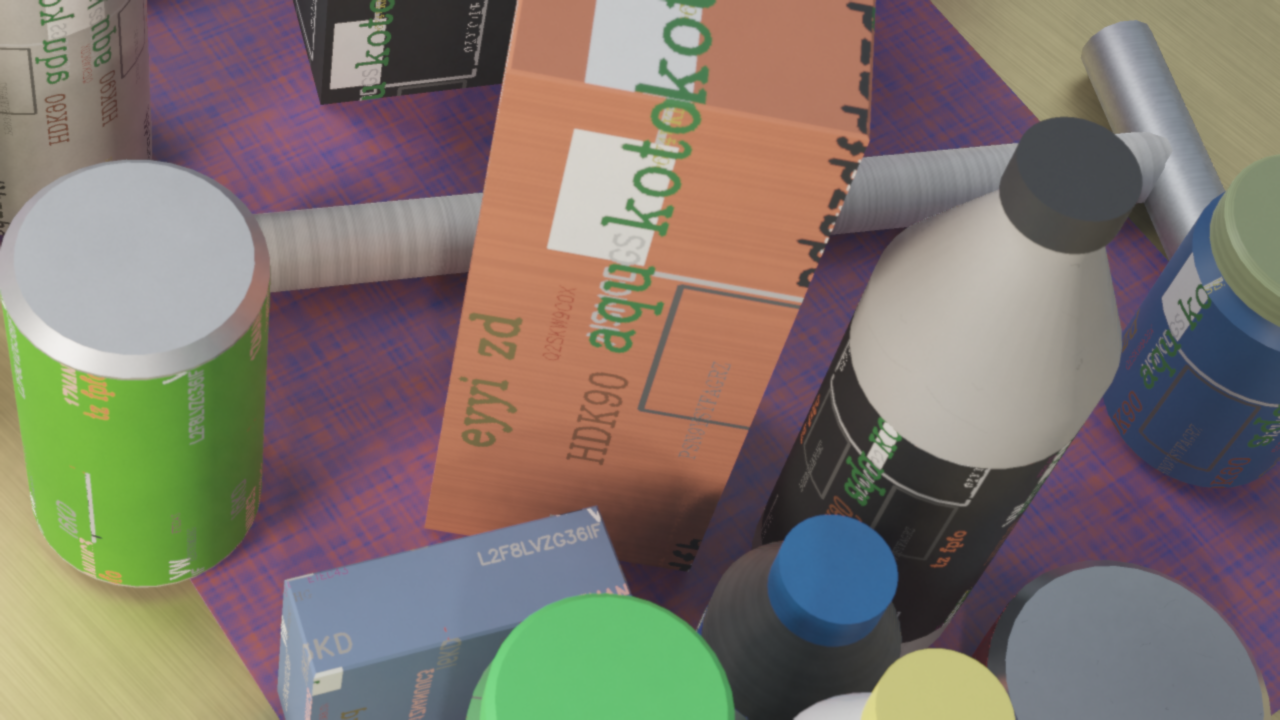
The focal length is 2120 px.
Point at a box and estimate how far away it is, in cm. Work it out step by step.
Location: (644, 256)
Edge pixels: (476, 233), (805, 292)
Apparent size = √((805 − 476)² + (292 − 233)²) = 334 px
Physical size ≈ 8.1 cm
Depth = focal length × physical size / apparent size = 2120 × 8.1 / 334 = 51.4 cm
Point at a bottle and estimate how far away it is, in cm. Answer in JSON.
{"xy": [805, 619], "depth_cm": 51.7}
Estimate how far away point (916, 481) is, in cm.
54.5
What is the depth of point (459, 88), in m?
0.725
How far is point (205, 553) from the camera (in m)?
0.600
